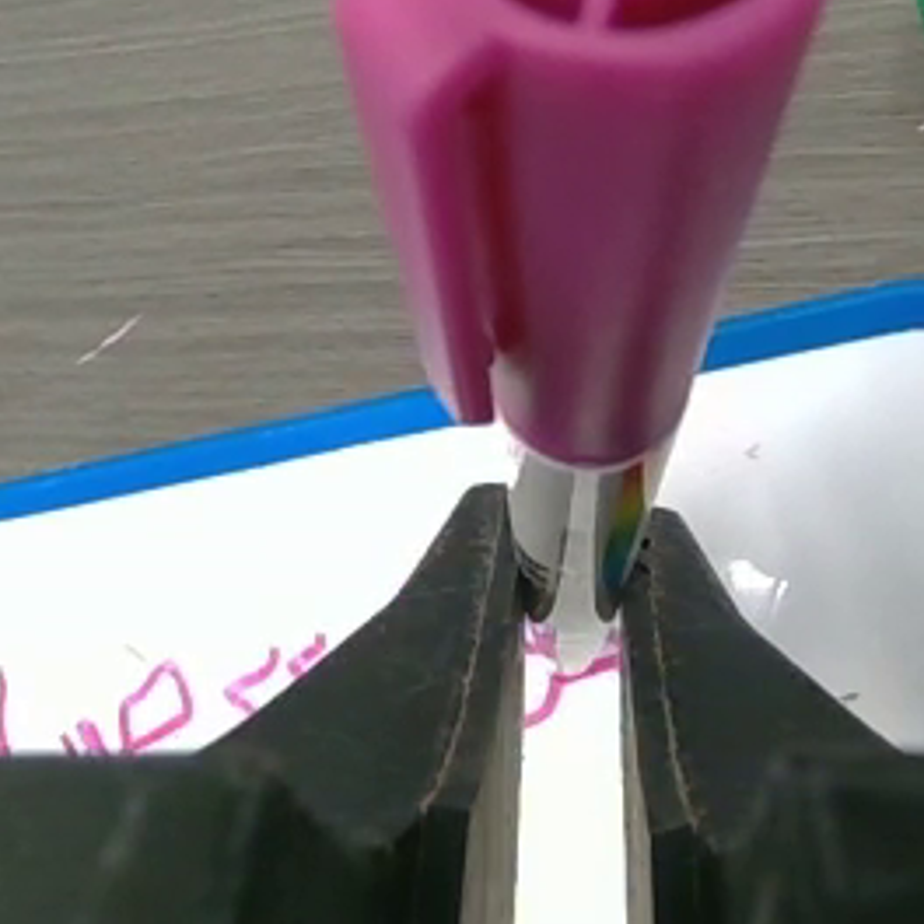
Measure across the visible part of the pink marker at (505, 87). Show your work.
True size ≈ 1.7 cm
Edge pixels: (342, 32), (762, 176)
Apparent size = √((762 − 342)² + (176 − 32)²) = 444 px
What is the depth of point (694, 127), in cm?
4.8
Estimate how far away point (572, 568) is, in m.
0.111
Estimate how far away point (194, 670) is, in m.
0.212
